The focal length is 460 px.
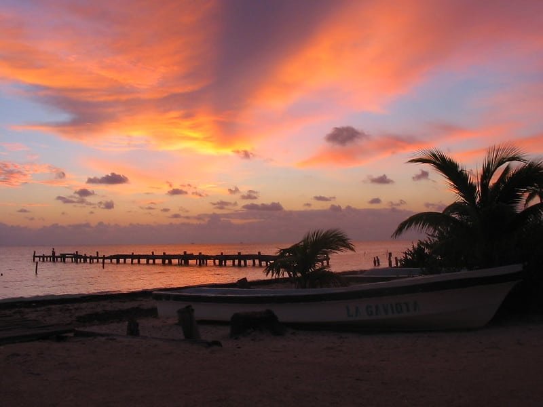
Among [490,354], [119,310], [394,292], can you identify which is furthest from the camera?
[119,310]

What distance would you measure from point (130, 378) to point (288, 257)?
686cm

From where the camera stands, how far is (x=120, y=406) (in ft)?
14.5

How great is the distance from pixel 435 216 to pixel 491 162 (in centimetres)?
170

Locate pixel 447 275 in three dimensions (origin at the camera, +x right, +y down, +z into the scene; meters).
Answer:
(3.13, 1.28, 8.11)

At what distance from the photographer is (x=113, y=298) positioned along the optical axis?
1706cm

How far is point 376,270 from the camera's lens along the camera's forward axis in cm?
1731

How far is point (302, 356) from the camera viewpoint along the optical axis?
6.83m

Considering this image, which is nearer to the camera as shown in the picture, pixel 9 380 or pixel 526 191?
pixel 9 380

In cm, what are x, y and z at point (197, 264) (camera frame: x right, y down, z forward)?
(-1097, 905, 6806)

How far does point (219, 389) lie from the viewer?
4.93m

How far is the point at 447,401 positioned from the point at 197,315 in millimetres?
7433

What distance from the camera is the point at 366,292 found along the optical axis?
863 cm

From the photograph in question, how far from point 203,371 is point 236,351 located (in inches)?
58.9

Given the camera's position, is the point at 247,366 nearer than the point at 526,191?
Yes

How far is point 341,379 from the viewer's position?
536 cm

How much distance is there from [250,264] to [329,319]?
6383 centimetres

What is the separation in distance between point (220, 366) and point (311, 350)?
1894 mm

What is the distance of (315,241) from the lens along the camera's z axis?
38.8ft

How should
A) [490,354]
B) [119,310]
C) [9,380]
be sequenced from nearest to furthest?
[9,380] < [490,354] < [119,310]

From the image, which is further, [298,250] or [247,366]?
[298,250]

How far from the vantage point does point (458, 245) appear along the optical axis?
10.4m

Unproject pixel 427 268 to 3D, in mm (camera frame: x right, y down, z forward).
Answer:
(4288, 1784, 12578)
